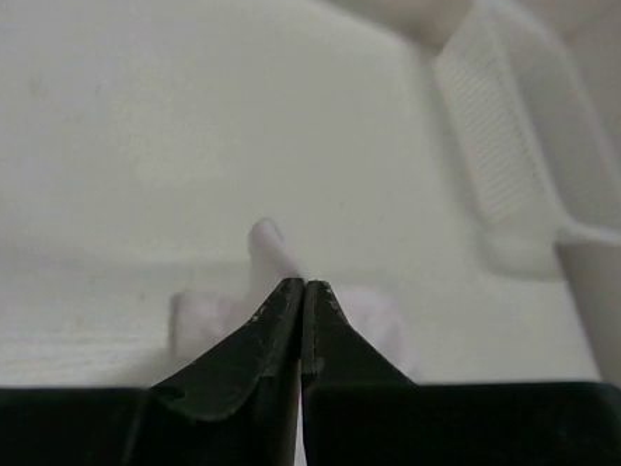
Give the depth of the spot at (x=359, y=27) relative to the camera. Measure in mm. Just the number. 674
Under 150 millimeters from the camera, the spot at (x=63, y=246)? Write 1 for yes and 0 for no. 0
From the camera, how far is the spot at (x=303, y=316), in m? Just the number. 0.116
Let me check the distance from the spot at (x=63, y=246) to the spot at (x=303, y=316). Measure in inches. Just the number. 10.9
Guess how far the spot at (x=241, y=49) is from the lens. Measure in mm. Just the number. 522
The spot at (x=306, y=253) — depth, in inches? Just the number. 18.6
